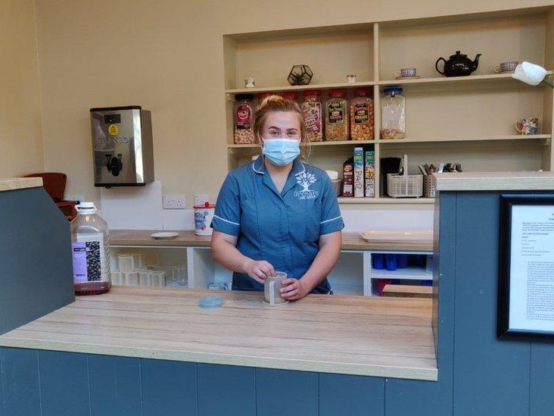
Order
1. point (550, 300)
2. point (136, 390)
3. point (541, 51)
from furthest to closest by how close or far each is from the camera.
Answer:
point (541, 51) → point (136, 390) → point (550, 300)

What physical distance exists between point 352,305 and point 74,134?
117 inches

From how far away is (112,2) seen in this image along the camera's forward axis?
12.4 feet

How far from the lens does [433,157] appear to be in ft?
12.0

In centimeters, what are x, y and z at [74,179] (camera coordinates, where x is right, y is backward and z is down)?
(-149, -397, -21)

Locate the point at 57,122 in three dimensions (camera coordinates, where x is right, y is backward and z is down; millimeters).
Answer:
(-1609, -3960, -629)

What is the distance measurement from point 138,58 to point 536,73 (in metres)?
3.08

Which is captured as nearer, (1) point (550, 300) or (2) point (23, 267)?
(1) point (550, 300)

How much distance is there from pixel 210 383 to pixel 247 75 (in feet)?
9.55

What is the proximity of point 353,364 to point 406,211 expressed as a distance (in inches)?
95.0

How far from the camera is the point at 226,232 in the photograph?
6.43 ft

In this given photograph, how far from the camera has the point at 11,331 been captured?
1.43 metres

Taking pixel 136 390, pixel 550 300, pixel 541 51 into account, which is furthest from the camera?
pixel 541 51

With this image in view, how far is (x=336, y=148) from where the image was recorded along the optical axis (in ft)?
12.4

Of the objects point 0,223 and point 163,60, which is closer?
point 0,223

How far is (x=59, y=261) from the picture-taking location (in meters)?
1.65

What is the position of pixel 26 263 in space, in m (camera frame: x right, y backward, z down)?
(-0.70, -1.51, 0.15)

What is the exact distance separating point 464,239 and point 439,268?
8 centimetres

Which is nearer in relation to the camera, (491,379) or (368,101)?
(491,379)

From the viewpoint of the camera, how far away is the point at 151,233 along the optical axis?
3695 mm

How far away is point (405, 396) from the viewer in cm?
118

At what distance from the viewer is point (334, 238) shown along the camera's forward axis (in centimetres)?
197

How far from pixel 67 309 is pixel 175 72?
2421mm
